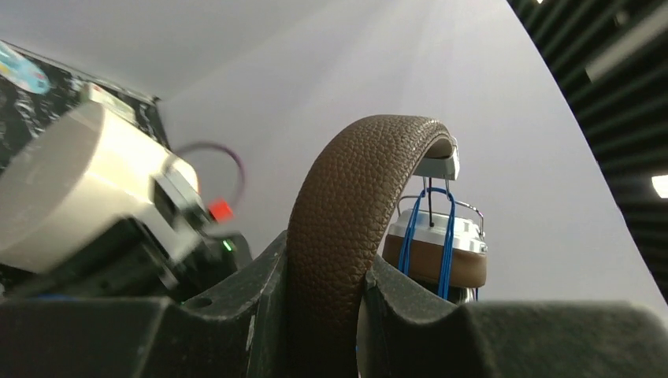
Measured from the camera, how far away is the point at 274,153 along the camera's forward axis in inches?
36.96

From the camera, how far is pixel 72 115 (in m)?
0.47

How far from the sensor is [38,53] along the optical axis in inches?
27.45

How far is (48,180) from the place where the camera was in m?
0.42

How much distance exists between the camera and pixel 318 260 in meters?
0.10

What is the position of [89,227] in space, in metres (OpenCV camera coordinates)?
(-0.297, 0.044, 0.419)

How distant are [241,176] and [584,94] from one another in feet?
9.37

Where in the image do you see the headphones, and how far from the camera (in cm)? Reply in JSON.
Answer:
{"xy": [347, 205], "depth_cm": 10.2}

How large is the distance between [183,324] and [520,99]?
0.89 metres

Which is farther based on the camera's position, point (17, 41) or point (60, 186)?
point (17, 41)

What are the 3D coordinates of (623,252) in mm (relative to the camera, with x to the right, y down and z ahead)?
(618, 126, 702)

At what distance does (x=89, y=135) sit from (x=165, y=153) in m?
0.11

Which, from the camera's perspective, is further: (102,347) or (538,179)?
(538,179)

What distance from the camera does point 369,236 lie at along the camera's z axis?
3.85 inches

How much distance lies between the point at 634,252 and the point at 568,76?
2589mm

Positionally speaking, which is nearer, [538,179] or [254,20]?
[538,179]

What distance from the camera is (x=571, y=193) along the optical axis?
2.400 ft

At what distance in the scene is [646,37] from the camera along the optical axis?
6.176 ft
